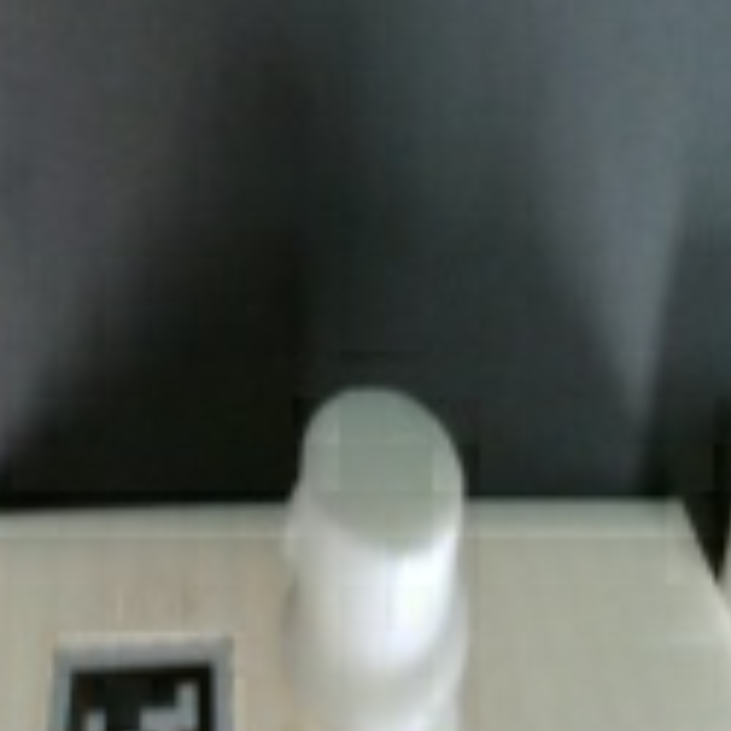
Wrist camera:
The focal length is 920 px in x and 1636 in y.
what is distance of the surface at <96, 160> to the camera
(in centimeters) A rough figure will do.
13 centimeters
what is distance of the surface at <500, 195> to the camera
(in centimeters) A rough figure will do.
14 centimeters
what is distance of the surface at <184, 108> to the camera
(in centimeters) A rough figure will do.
13 centimeters
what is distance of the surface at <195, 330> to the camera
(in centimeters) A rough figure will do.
14 centimeters
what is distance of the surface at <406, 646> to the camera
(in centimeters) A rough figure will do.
11 centimeters
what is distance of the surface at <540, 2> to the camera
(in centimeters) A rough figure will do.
13 centimeters
